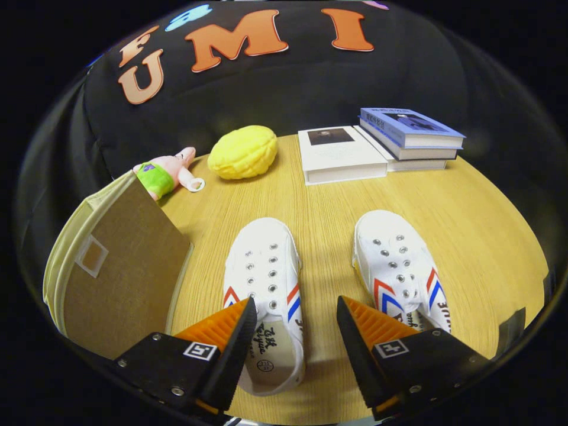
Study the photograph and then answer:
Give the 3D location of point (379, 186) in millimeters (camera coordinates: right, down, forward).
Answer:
(171, -58, 318)

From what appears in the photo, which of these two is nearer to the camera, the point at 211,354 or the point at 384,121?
the point at 211,354

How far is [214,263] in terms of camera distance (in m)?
0.26

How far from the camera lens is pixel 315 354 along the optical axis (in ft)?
0.44

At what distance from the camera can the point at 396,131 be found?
0.29 metres

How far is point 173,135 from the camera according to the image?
0.69 metres

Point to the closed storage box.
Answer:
[119, 278]

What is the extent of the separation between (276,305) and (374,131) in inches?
18.84

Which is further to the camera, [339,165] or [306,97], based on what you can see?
[306,97]

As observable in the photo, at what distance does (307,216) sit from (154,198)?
0.38 m

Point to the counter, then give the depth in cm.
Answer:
(326, 195), 32.8 cm

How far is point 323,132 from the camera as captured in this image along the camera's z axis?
50.7 cm

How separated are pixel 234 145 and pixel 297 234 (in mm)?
251

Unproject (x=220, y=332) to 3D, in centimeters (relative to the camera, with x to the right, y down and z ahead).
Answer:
(-3.9, 7.9, 8.9)

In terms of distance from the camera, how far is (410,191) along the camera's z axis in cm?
28.7

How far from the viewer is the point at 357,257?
0.632 ft

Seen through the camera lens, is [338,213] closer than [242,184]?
Yes

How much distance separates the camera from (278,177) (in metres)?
0.42

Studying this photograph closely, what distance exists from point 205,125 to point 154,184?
0.41 metres
